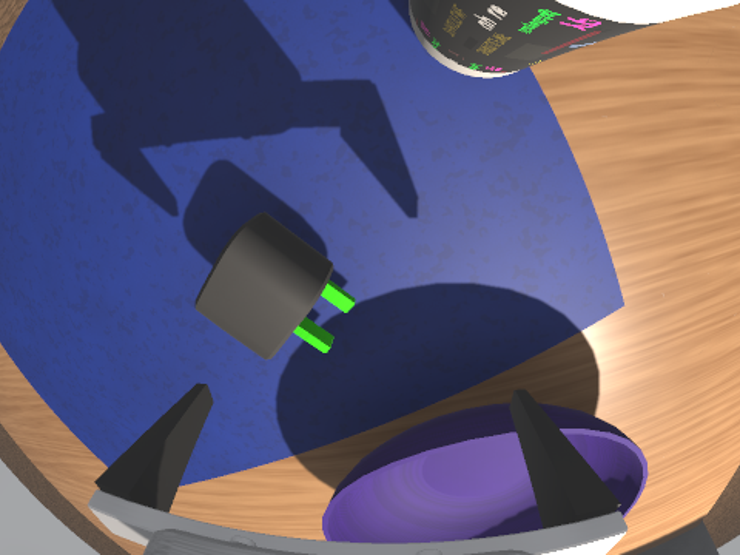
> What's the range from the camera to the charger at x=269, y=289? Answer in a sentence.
It's 12.3 centimeters away.
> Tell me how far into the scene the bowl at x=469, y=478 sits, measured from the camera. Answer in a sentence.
The camera is 20.8 centimeters from the bowl at x=469, y=478.
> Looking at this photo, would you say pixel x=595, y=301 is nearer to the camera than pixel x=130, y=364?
Yep.
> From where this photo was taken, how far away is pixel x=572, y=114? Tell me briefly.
12.1 centimeters or so.
